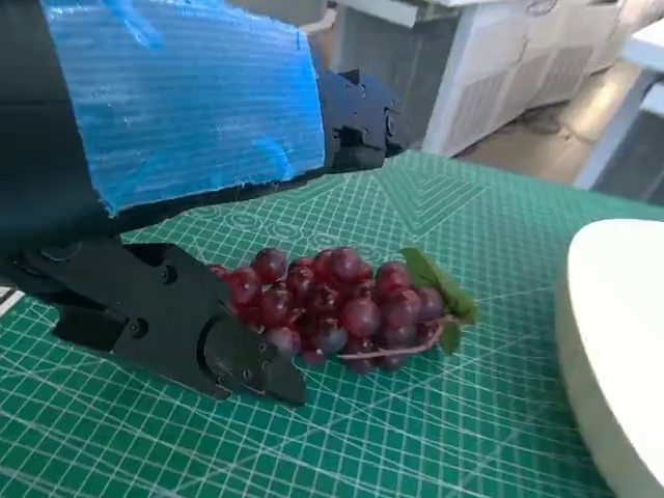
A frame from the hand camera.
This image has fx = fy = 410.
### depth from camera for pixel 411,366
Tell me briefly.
Around 9.3 inches.

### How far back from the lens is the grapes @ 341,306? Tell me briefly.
Estimated at 8.1 inches.

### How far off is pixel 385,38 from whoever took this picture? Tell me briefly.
Estimated at 58.8 inches.

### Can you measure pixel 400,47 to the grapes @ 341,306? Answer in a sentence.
It's about 59.9 inches.

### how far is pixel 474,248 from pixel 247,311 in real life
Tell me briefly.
Looks like 8.1 inches.

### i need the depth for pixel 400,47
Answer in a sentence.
I'd say 58.6 inches.

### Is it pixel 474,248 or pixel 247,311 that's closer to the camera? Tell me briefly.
Closer: pixel 247,311

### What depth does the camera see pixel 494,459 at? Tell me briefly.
Depth: 7.8 inches.

